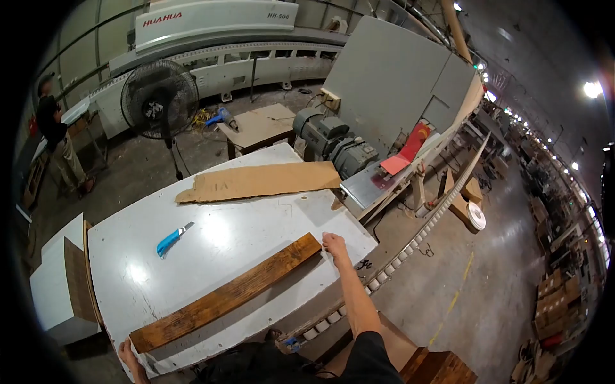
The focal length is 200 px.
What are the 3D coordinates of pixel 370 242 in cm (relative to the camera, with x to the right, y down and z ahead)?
(22.4, 20.4, 79.0)

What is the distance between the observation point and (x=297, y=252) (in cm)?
62.7

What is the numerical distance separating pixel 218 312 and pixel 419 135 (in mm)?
1103

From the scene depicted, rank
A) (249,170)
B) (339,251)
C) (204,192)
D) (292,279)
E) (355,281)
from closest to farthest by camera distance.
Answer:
(355,281)
(339,251)
(292,279)
(204,192)
(249,170)

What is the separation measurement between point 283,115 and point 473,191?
3.097 metres

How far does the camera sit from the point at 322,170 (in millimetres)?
960

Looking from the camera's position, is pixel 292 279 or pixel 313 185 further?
pixel 313 185

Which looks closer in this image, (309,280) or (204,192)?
(309,280)

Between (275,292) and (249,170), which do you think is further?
(249,170)

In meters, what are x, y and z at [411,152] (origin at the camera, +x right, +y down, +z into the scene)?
(0.498, -0.214, 0.943)

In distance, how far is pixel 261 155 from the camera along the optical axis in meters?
0.943

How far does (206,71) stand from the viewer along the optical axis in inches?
80.93

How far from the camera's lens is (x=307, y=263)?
0.671 meters

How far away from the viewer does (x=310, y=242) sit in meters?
0.666

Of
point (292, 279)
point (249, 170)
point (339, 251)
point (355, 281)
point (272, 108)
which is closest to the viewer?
point (355, 281)

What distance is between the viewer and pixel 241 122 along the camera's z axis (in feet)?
4.216

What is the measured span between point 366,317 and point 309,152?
56.33 inches

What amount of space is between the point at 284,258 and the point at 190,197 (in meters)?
0.457

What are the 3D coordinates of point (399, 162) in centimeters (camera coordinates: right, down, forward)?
(41.4, -15.4, 91.6)

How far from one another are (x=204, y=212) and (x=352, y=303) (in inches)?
24.25

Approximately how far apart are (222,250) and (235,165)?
407 millimetres

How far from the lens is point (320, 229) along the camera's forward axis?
775mm

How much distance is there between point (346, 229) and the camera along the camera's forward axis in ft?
2.615
